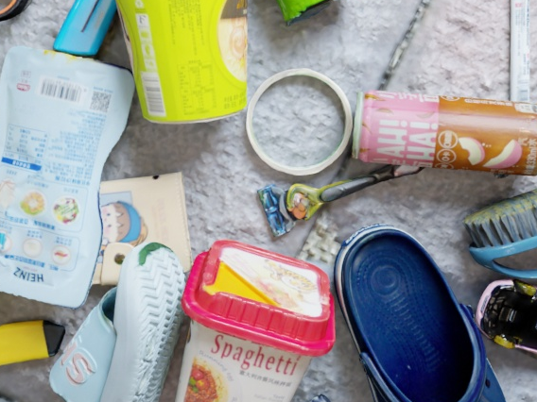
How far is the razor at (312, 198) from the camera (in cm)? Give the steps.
Edge pixels: (273, 236), (424, 167)
Physical size across the line of sight ≈ 13.4 cm
Apparent size = √((424 − 273)² + (236 − 167)²) = 166 px
Focal length ≈ 870 px
Depth = focal length × physical size ÷ apparent size = 870 × 13.4 ÷ 166 = 70.2 cm
